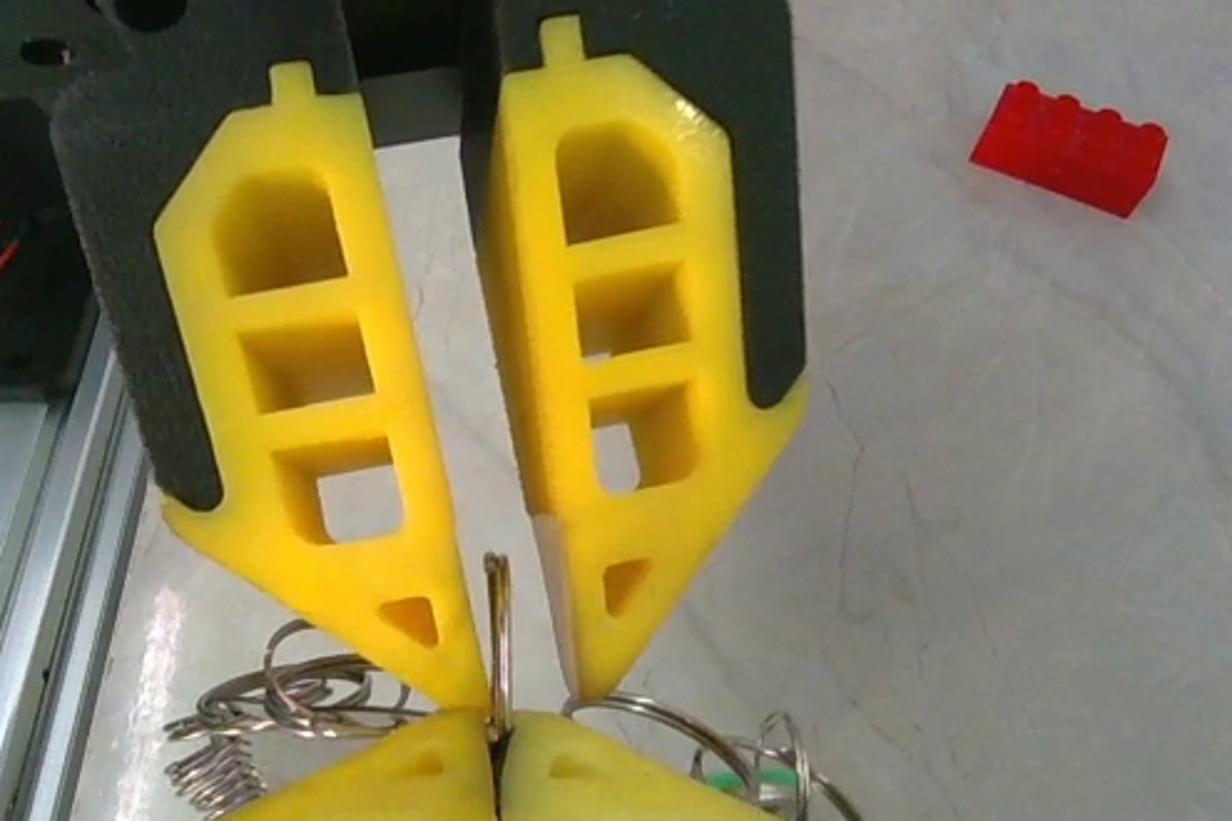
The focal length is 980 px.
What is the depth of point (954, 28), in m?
0.449
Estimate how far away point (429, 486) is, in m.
0.092
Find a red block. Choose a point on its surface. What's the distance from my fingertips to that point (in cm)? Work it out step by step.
Where the fingertips would meet: at (497, 770), depth ~ 9.3 cm
Red block: at (1098, 160), depth ~ 37.4 cm
Forward = object depth - fingertip depth = 37.4 - 9.3 = 28.1 cm
Right of the fingertips ~ 23.7 cm
Down from the fingertips ~ -12.8 cm
Distance = sqrt(forward**2 + right**2 + down**2) = sqrt(28.1**2 + 23.7**2 + (-12.8)**2) = 38.9 cm
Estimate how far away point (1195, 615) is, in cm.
29.2
